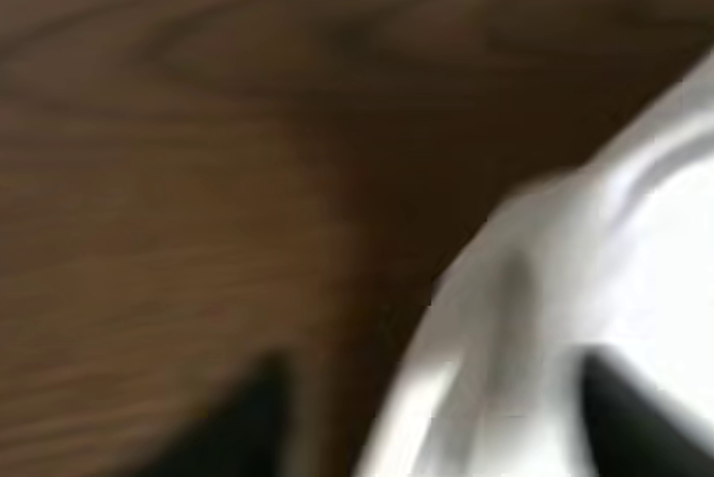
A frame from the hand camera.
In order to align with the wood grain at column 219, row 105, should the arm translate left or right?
Left.

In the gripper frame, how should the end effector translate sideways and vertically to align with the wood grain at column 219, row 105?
122 millimetres left, 34 millimetres down.

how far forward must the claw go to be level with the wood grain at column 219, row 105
About 234 millimetres.

